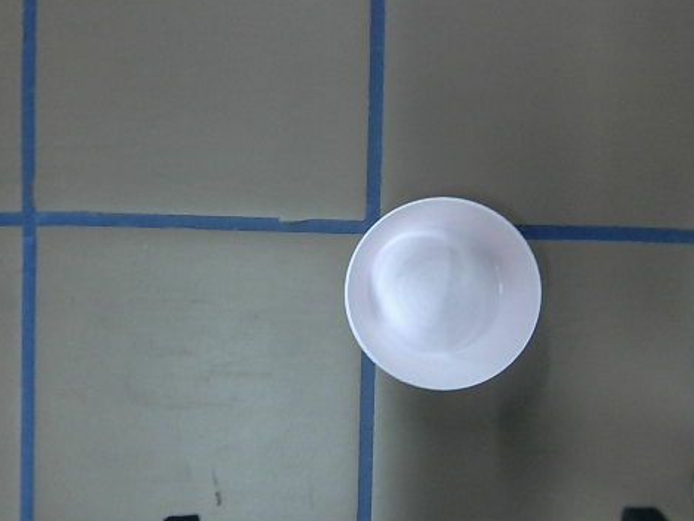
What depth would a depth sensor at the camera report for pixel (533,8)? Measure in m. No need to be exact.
0.46 m.
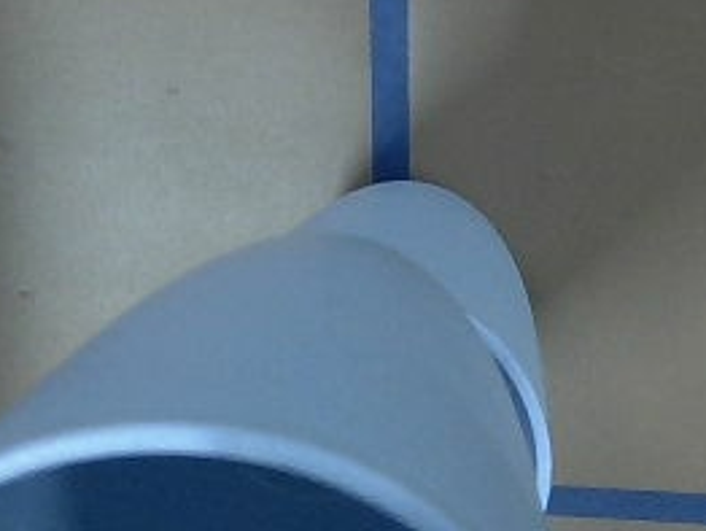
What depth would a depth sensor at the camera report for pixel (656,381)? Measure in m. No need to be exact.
0.35 m.
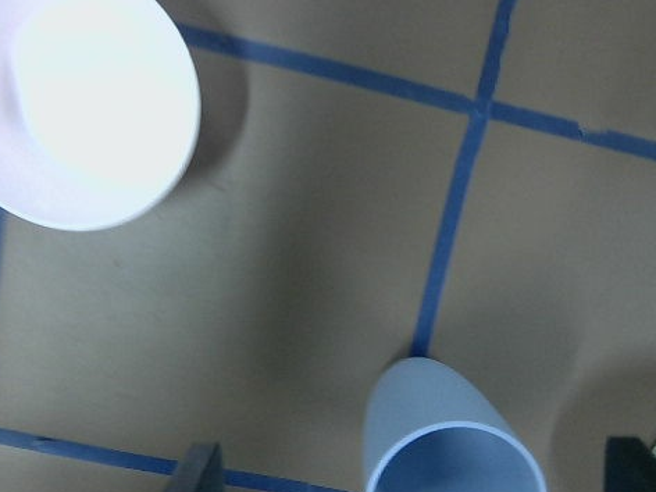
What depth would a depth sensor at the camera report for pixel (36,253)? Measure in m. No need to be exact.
0.36 m.
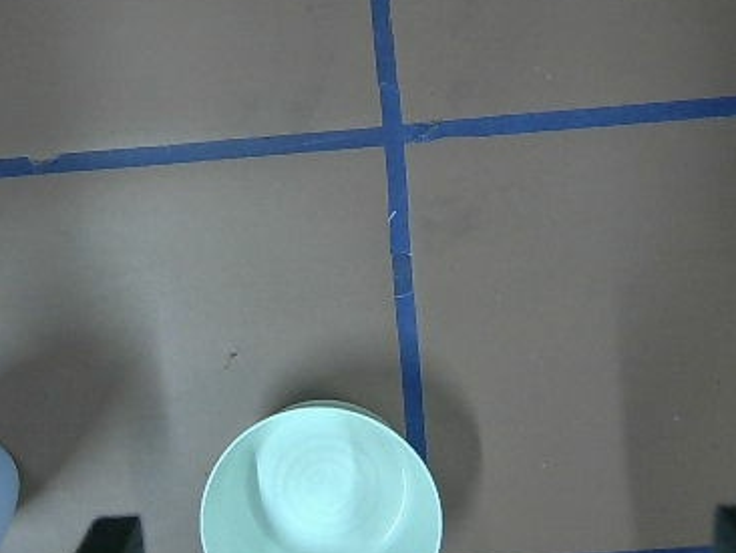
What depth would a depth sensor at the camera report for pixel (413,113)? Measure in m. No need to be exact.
0.47 m.
